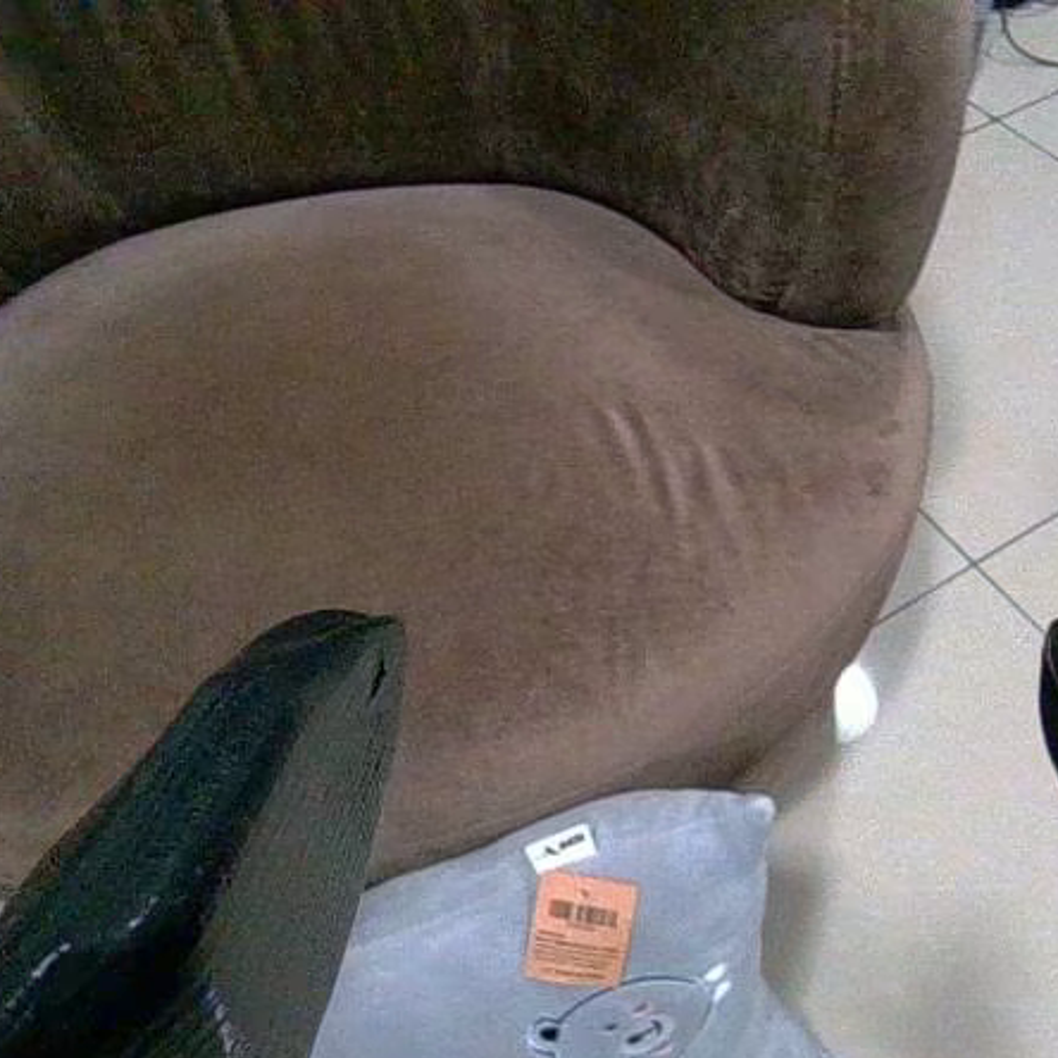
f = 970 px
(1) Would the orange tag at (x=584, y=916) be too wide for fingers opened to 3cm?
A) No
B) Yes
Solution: B) Yes
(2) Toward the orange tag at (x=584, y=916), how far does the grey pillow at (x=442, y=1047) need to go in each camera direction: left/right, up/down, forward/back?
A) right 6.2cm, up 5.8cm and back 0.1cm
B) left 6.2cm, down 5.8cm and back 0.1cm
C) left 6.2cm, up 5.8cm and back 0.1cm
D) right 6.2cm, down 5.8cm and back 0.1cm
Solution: A) right 6.2cm, up 5.8cm and back 0.1cm
